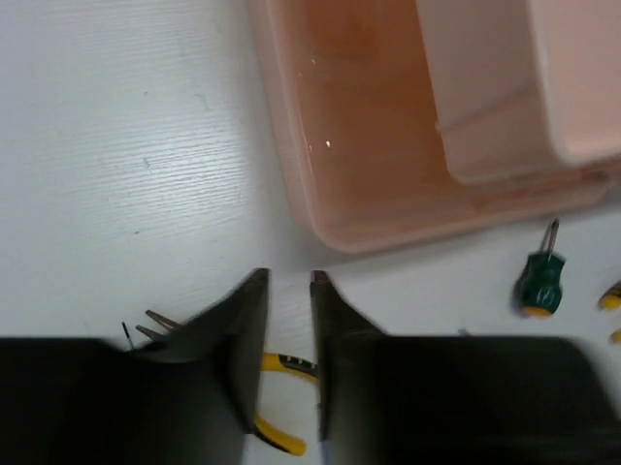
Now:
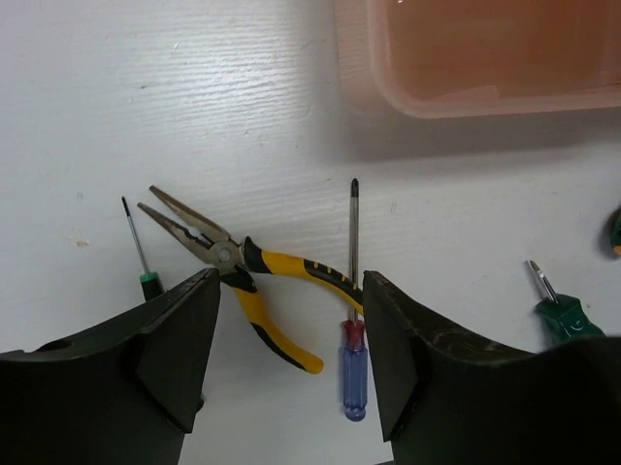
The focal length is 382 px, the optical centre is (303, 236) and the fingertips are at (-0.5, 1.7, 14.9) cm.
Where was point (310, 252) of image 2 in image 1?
[282, 347]
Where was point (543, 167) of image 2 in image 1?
[457, 252]
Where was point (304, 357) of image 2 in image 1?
[289, 442]
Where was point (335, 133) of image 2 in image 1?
[291, 248]
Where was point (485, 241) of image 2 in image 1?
[425, 317]
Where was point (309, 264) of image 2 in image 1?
[283, 359]
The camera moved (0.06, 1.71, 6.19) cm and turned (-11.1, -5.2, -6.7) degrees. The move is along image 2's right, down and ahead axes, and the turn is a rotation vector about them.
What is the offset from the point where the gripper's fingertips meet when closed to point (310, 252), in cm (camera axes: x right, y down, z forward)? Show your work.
Match in image 1: (282, 347)
Lens distortion: small
Corrected for the turn = (282, 347) rotated by (11.1, 5.2, 6.7) degrees = (309, 269)
Shift in y = 269 - 252 = 17 px
Pixels from centre = 269 - 236 = 33 px
Depth = (focal length * move down - pixels from centre * move ahead) / shift = (382 * 1.71 - 33 * 6.19) / 17 = (653.22 - 204.27) / 17 = 448.95 / 17 = 26.4 cm
Right of the camera = (x - centre x) * depth / focal length = (310 - 303) * 26.4 / 382 = 0.5 cm
Down from the camera = (y - centre y) * depth / focal length = (252 - 236) * 26.4 / 382 = 1.1 cm
Offset = (right, down, depth) - fingertips = (0.5, 1.1, 26.4) - (-0.5, 1.7, 14.9) = (1.0, -0.6, 11.5) cm
Between the fingers? no
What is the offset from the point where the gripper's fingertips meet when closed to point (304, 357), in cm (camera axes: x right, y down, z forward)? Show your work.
Match in image 1: (289, 442)
Lens distortion: small
Corrected for the turn = (289, 442) rotated by (11.1, 5.2, 6.7) degrees = (306, 354)
Shift in y = 354 - 357 = -3 px, too small to triangulate
Depth by eye: about 25.8 cm
Right of the camera = (x - centre x) * depth / focal length = (304 - 303) * 25.8 / 382 = 0.1 cm
Down from the camera = (y - centre y) * depth / focal length = (357 - 236) * 25.8 / 382 = 8.2 cm
Offset = (right, down, depth) - fingertips = (0.1, 8.2, 25.8) - (-0.5, 1.7, 14.9) = (0.6, 6.5, 10.9) cm
Between the fingers? no
